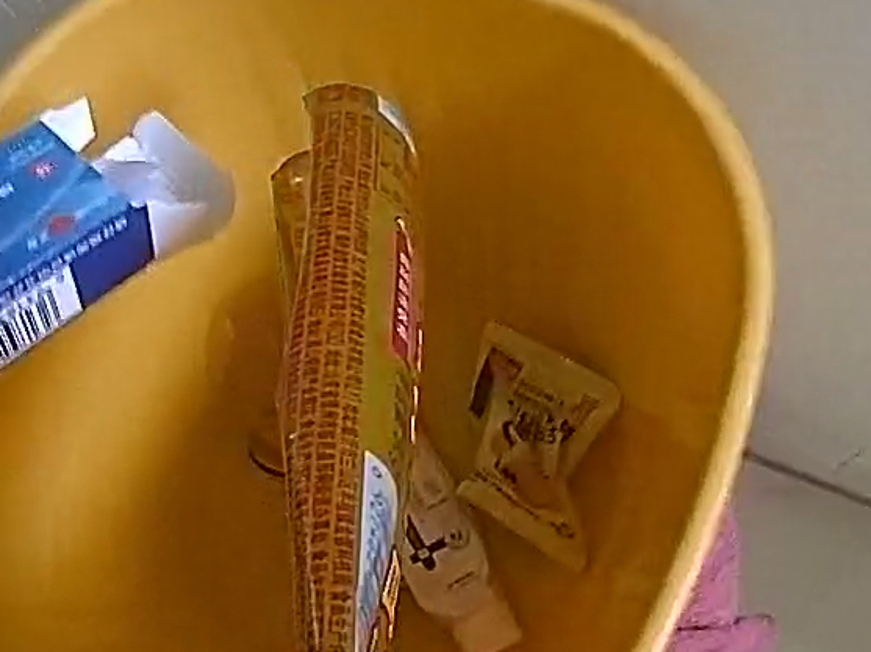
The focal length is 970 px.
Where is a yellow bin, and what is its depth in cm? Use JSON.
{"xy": [103, 621], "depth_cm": 32.4}
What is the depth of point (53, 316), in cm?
18.0
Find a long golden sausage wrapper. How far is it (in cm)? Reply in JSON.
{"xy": [346, 402], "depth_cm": 13.3}
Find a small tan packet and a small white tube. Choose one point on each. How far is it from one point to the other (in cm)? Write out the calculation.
Small tan packet: at (534, 433), depth ≈ 38.7 cm
Small white tube: at (455, 574), depth ≈ 40.1 cm
Offset across the image ≈ 6.6 cm
Depth offset = 40.1 - 38.7 = 1.4 cm
Total distance = √(offset across the image² + depth offset²) = √(6.6² + 1.4²) = 6.7 cm
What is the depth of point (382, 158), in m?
0.156
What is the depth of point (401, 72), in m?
0.270
